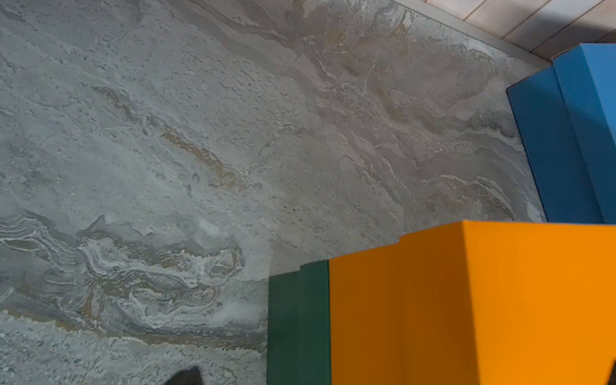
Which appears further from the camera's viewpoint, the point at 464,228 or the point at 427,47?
the point at 427,47

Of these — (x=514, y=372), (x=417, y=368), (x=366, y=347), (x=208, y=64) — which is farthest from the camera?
(x=208, y=64)

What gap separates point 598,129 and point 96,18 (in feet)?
1.578

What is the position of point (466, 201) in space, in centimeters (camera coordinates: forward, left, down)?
(44.4, -17.7, 1.0)

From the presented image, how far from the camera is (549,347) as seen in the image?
14.4cm

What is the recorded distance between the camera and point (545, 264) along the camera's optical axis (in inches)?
5.97

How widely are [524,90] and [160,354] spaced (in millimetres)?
456

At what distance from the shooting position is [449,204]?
0.434m

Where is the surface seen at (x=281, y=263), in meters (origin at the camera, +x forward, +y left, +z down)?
(0.364, 0.017, 0.053)

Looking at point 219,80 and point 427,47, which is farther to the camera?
point 427,47

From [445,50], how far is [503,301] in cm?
40.4

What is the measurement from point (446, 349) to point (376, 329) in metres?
0.051

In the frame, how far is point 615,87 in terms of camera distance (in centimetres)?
41.2

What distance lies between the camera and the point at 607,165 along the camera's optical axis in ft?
1.308

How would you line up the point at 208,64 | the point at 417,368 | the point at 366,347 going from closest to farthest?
1. the point at 417,368
2. the point at 366,347
3. the point at 208,64

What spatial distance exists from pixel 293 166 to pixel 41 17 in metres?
0.203

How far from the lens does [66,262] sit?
31.8 cm

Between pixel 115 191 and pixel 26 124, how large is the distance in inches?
2.59

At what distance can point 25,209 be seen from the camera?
1.039 feet

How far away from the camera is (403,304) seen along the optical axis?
17.4 cm

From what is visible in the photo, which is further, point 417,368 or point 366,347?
point 366,347

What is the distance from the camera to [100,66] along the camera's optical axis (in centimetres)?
34.6

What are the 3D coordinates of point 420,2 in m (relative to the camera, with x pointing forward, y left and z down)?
(0.494, -0.141, -0.225)
